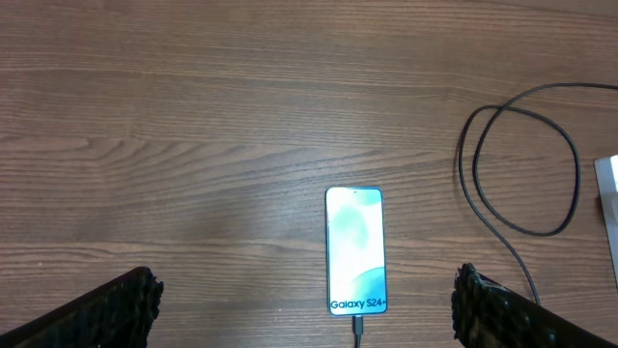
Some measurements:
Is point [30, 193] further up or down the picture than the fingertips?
up
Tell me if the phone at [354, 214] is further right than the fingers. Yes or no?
yes
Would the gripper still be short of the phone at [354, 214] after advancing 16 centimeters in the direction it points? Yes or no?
yes
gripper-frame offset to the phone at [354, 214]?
right: 5.8 centimeters / down: 15.2 centimeters / forward: 27.1 centimeters
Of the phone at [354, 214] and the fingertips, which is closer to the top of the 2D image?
the phone at [354, 214]
